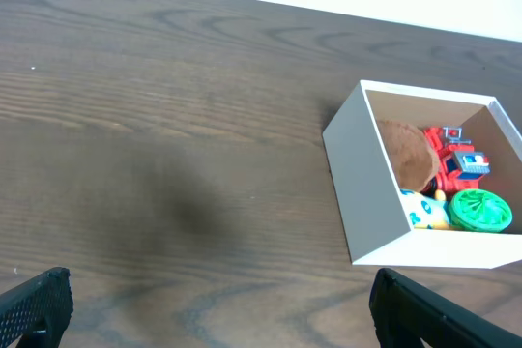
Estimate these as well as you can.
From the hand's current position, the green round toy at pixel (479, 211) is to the right.
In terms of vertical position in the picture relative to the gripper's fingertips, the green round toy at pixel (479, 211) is further up.
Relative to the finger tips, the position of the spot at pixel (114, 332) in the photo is lower.
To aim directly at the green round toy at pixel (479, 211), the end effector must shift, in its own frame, down.
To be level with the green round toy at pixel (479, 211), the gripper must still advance 8 in.
